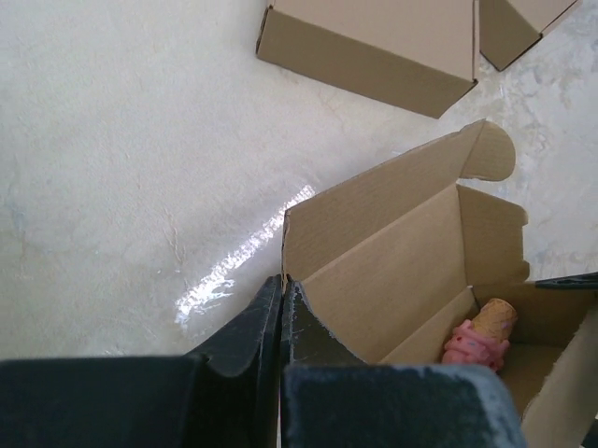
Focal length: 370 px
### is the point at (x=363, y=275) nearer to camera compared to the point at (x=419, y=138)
Yes.

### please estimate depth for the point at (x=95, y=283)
~0.229 meters.

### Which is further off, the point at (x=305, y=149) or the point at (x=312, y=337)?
The point at (x=305, y=149).

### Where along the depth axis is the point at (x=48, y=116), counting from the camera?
~0.247 meters.

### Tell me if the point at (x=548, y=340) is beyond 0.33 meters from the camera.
No.

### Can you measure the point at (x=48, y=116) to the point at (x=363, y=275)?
~0.238 meters.

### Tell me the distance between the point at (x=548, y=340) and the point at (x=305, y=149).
~0.223 meters.

